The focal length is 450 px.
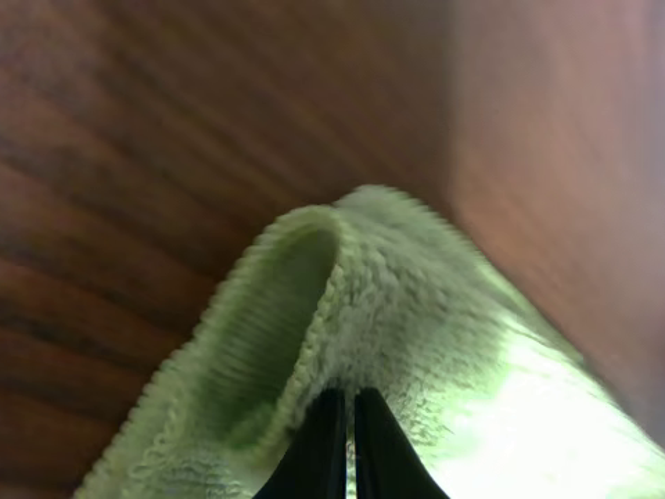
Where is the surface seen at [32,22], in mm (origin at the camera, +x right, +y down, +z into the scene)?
(-44, -33, 67)

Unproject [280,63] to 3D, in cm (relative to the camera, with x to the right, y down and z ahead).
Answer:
(-1.1, -3.8, 9.1)

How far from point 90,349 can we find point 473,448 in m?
0.12

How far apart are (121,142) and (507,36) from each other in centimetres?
11.3

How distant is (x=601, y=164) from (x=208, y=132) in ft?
0.56

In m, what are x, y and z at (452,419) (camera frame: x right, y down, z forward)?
(0.036, 0.051, 0.135)

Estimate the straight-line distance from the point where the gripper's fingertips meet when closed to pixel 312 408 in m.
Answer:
0.01

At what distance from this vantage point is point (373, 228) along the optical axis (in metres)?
0.11

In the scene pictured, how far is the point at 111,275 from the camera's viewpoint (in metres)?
0.08

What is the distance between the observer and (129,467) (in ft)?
0.28

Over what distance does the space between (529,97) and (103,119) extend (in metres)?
0.13

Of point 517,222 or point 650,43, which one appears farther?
point 650,43

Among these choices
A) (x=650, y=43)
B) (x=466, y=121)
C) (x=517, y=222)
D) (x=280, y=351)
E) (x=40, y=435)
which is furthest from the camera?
(x=650, y=43)

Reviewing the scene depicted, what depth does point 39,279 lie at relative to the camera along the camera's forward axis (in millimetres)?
75

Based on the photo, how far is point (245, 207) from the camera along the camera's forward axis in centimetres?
9.4

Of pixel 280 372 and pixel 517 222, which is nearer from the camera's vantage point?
pixel 280 372

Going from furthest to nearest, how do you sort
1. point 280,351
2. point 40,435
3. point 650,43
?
point 650,43
point 280,351
point 40,435

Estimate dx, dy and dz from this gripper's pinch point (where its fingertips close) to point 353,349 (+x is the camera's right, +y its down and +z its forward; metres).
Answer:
(0.004, -0.011, 0.006)

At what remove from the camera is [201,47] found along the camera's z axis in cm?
8.2

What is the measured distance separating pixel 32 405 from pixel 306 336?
0.05m

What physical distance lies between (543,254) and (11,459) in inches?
6.75

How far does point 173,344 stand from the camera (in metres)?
0.09

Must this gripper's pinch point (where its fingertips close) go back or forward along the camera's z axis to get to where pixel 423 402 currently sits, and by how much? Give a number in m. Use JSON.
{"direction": "forward", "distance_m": 0.029}

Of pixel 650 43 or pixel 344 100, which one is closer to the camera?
pixel 344 100

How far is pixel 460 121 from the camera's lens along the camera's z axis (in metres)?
0.13

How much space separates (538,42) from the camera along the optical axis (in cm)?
14.1

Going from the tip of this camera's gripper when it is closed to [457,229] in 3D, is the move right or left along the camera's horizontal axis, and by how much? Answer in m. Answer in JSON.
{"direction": "right", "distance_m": 0.037}
